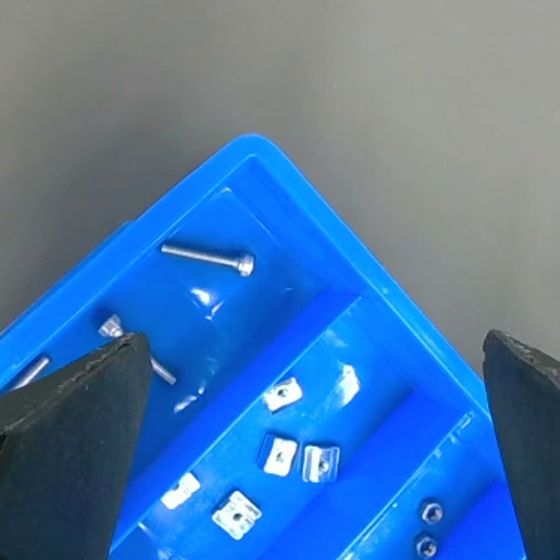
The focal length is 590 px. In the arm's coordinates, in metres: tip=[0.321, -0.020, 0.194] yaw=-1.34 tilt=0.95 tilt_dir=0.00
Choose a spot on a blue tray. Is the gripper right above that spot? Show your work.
Blue tray: pixel (321, 323)
Spot straight below the gripper: (221, 322)
Error right in the image: about 0.041 m
Error up in the image: about 0.001 m
Image right, in the arm's axes = (cos(yaw), sin(yaw)) = (cos(-1.34), sin(-1.34)) = (0.229, -0.973)
Image up, in the arm's axes = (-sin(yaw), cos(yaw)) = (0.973, 0.229)
Move = error right * image right + error up * image up = 0.041 * (0.229, -0.973) + 0.001 * (0.973, 0.229) = (0.010, -0.040) m
New position = tip + move = (0.321, -0.020) + (0.010, -0.040) = (0.331, -0.060) m
Length of the move = sqrt(0.010^2 + (-0.040)^2) = 0.041 m
Lined up (within 0.02 m)? 0.041 >= 0.02, so no
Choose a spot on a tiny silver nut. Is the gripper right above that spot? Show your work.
Tiny silver nut: pixel (430, 509)
Spot straight below the gripper: (221, 322)
Error right in the image: about 0.126 m
Error up in the image: about -0.114 m
Image right, in the arm's axes = (cos(yaw), sin(yaw)) = (cos(-1.34), sin(-1.34)) = (0.229, -0.973)
Image up, in the arm's axes = (-sin(yaw), cos(yaw)) = (0.973, 0.229)
Move = error right * image right + error up * image up = 0.126 * (0.229, -0.973) + (-0.114) * (0.973, 0.229) = (-0.082, -0.149) m
New position = tip + move = (0.321, -0.020) + (-0.082, -0.149) = (0.239, -0.169) m
Length of the move = sqrt((-0.082)^2 + (-0.149)^2) = 0.170 m
Lined up (within 0.02 m)? 0.170 >= 0.02, so no
